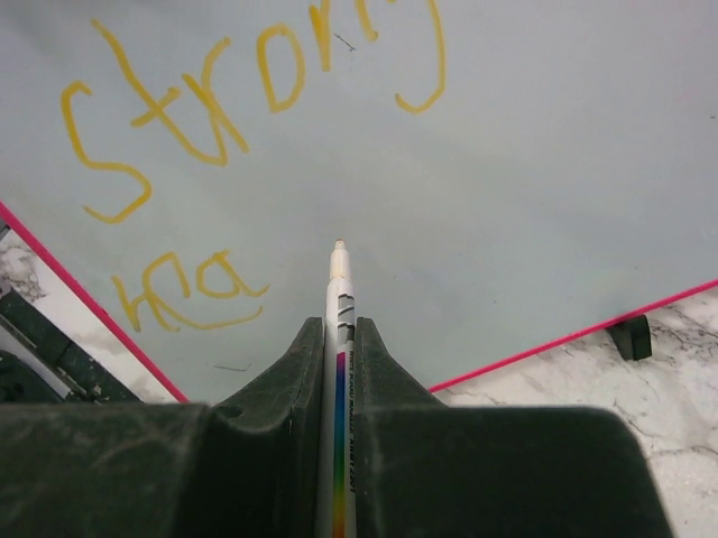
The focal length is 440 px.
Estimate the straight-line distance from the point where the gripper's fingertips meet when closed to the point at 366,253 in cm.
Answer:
10.2

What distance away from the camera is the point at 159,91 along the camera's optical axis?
18.8 cm

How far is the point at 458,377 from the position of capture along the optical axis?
309mm

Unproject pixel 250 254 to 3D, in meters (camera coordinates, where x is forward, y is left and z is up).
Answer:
(0.236, 0.060, 0.009)

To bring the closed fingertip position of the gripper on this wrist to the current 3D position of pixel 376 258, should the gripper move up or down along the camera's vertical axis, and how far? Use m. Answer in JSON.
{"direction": "up", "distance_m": 0.027}

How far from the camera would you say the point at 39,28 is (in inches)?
6.73

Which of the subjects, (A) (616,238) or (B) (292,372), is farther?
(A) (616,238)

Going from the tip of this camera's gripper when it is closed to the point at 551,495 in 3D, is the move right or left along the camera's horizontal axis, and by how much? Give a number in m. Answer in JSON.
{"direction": "right", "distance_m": 0.020}

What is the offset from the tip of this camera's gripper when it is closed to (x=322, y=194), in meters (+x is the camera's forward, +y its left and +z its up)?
(0.075, 0.014, 0.059)

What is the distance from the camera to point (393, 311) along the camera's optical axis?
0.270 metres

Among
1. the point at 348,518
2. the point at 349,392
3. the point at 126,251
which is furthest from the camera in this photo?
the point at 126,251

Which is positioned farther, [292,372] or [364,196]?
[364,196]

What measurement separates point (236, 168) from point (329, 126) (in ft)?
0.161

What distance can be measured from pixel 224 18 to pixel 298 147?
0.197 feet

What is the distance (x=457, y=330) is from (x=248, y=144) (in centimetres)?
17.1

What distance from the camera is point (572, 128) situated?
0.226 meters

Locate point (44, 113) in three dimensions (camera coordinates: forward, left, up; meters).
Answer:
(0.186, 0.136, 0.068)

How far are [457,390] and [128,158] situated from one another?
0.854 ft

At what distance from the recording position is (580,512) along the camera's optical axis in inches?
1.21

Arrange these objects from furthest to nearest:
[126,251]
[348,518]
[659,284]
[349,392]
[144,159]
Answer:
1. [659,284]
2. [126,251]
3. [144,159]
4. [349,392]
5. [348,518]

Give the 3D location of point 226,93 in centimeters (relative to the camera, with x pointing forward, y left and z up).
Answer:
(19.3, 6.0, 7.8)

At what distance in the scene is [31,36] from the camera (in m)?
0.172

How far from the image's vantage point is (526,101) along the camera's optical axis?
0.214 m

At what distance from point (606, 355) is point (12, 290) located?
0.588 meters

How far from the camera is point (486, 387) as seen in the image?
32.4 cm

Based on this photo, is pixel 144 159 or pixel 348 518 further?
pixel 144 159

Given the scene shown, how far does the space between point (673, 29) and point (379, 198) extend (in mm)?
161
